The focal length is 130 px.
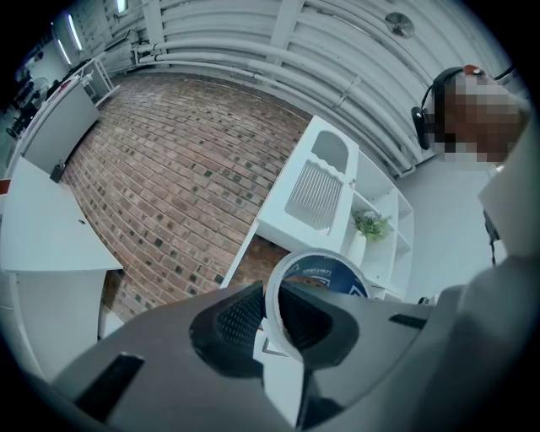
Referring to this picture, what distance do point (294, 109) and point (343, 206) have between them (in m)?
1.22

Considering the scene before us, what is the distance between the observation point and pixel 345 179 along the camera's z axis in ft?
1.61

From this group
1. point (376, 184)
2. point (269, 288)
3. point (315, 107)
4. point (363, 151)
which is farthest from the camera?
point (363, 151)

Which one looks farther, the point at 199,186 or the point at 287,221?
the point at 199,186

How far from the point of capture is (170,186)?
63.9 centimetres

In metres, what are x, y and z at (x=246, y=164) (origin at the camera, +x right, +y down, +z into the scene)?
(-0.146, -0.329, 0.781)

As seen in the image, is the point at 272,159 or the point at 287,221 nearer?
the point at 287,221

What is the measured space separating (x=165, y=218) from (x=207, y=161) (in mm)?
424

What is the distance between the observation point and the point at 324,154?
20.07 inches

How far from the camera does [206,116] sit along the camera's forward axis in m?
0.81

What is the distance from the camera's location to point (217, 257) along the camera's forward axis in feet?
2.03

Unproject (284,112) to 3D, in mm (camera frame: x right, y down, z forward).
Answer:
(144, -985, 1016)

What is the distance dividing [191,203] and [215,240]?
249 mm

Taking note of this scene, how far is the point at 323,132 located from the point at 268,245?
0.67 meters

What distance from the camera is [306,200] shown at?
16.93 inches

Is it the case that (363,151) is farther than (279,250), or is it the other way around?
(363,151)

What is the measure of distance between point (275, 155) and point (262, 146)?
116 millimetres

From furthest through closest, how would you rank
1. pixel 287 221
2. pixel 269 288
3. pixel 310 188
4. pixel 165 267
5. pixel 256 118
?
pixel 256 118, pixel 165 267, pixel 310 188, pixel 287 221, pixel 269 288

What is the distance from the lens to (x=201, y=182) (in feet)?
2.25

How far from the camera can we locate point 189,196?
2.146ft

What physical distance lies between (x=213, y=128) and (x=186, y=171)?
0.41 meters

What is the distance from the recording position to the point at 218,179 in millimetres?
716

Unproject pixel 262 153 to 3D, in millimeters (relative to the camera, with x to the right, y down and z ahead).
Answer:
(-46, -429, 830)
